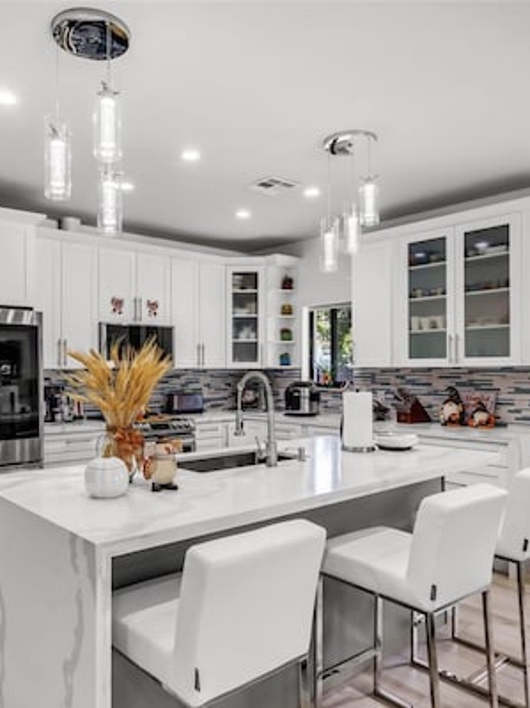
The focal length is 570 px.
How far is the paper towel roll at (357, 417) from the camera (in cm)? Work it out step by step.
Edges: (357, 391), (357, 451)
Physical size ≈ 30.4 cm
Size in the image = 451 − 391 = 60 px
Depth = focal length × physical size / size in the image = 570 × 30.4 / 60 = 288.8 cm
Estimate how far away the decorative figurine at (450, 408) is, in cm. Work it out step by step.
Edges: (454, 386), (450, 426)
Physical size ≈ 31.8 cm
Size in the image = √((454 − 450)² + (426 − 386)²) = 40 px
Depth = focal length × physical size / size in the image = 570 × 31.8 / 40 = 453.1 cm
